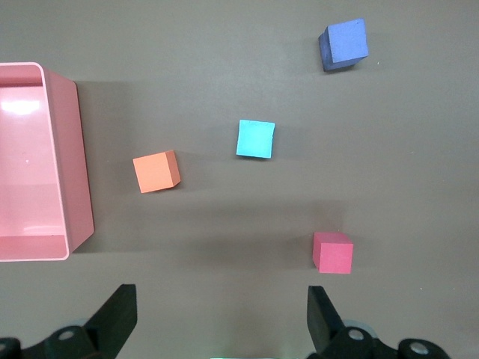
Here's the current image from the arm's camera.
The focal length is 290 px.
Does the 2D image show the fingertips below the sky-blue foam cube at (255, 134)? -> yes
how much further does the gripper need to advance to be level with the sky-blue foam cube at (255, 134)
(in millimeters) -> 343
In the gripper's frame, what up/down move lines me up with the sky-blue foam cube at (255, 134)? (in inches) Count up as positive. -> 4.5
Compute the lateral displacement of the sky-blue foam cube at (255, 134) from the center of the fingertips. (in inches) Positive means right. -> 1.3
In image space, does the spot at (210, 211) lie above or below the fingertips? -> above
